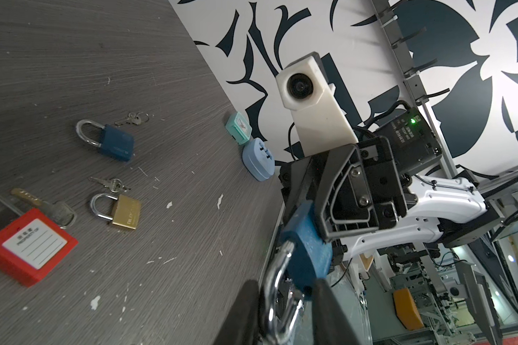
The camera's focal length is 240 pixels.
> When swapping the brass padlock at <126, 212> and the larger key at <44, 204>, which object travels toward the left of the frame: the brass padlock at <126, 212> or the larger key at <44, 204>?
The brass padlock
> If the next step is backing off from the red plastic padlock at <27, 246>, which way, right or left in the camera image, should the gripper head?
Right
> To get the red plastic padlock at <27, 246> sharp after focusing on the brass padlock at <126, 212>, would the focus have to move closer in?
Yes
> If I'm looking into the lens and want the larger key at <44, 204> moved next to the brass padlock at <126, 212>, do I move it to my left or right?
Left
